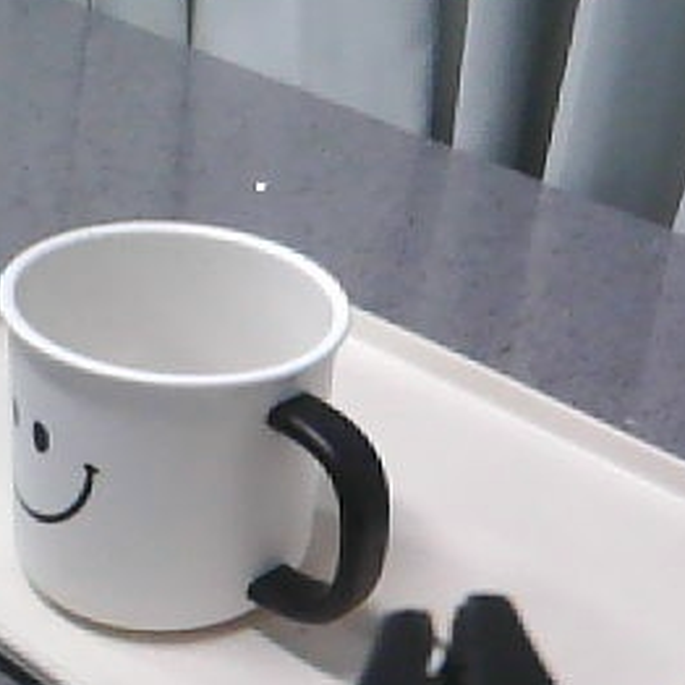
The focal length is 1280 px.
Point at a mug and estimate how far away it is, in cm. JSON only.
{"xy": [171, 346], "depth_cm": 39.9}
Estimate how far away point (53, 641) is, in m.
0.352
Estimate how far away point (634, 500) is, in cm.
45.0
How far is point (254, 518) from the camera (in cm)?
34.2
